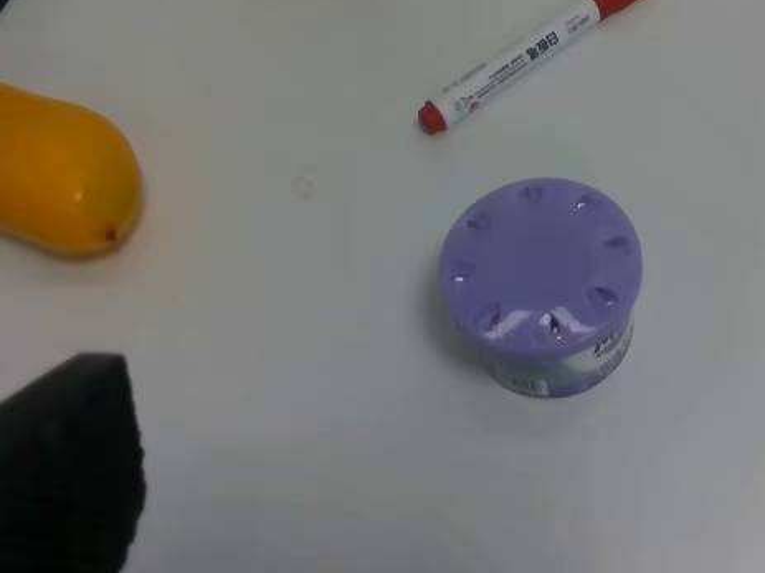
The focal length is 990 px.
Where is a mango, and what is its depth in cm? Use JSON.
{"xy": [71, 180], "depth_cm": 41.8}
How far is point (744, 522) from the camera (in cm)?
34.7
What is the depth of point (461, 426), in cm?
37.9
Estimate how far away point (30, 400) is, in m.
0.101
